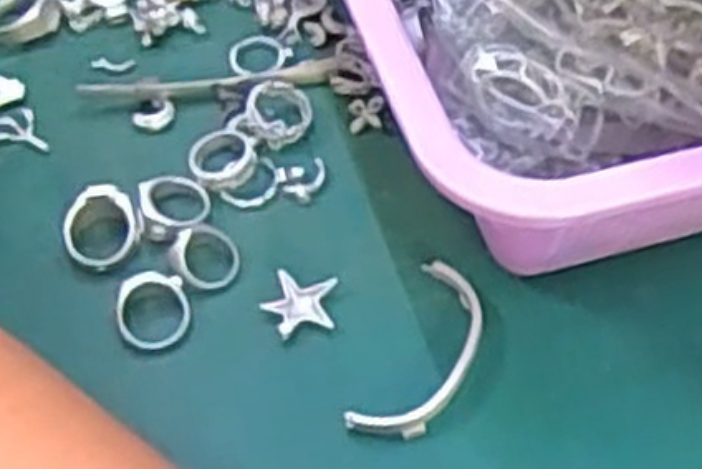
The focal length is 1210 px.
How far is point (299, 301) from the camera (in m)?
0.390
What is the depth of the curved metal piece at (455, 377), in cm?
38.1
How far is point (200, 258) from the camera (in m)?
0.402
